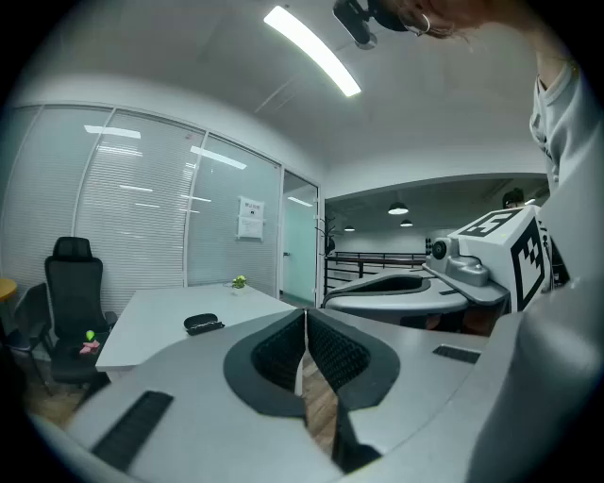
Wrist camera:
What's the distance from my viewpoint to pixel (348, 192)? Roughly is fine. Close to 91 in.
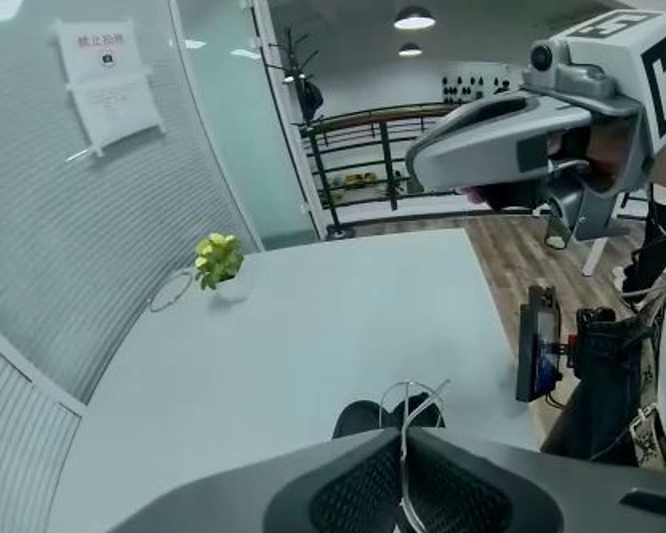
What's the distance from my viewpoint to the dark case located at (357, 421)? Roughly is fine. Close to 10 in.
